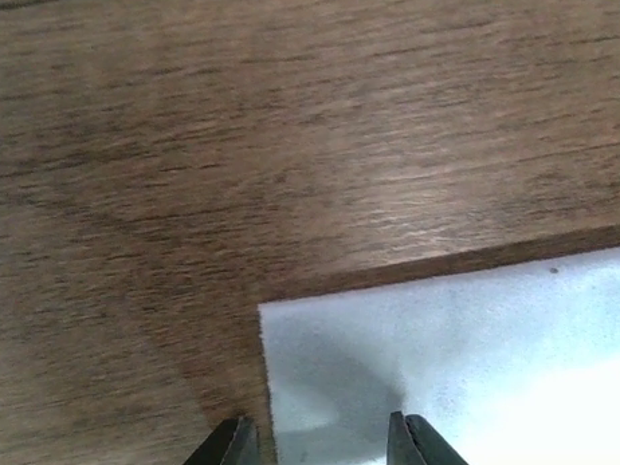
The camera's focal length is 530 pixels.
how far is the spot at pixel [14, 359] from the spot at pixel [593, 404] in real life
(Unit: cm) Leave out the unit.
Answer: 10.6
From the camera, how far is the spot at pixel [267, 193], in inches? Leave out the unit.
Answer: 3.2
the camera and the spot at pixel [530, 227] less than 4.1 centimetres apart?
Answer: no
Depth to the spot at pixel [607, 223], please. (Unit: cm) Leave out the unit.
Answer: 9.2
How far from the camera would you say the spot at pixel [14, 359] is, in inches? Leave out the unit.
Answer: 3.3
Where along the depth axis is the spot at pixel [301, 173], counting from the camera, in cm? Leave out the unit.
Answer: 8.1
